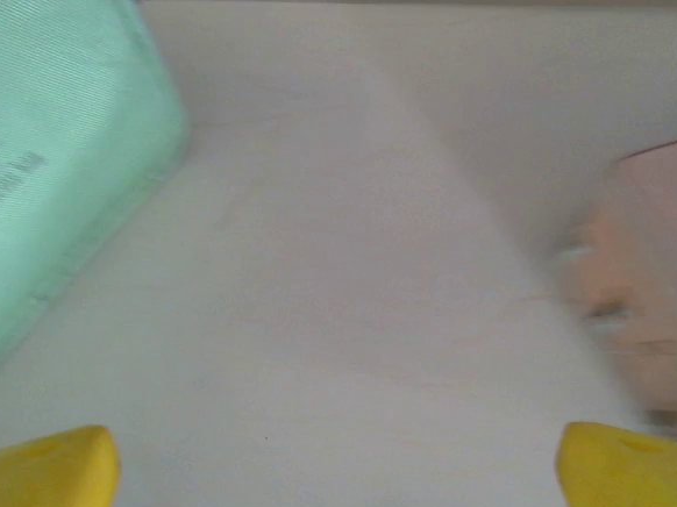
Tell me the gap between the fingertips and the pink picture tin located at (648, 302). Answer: 7.8 in
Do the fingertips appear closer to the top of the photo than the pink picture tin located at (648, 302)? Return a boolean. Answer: false
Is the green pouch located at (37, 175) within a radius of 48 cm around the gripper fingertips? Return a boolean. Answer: true
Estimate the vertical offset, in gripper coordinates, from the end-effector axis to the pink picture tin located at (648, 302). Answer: 1.3 in down
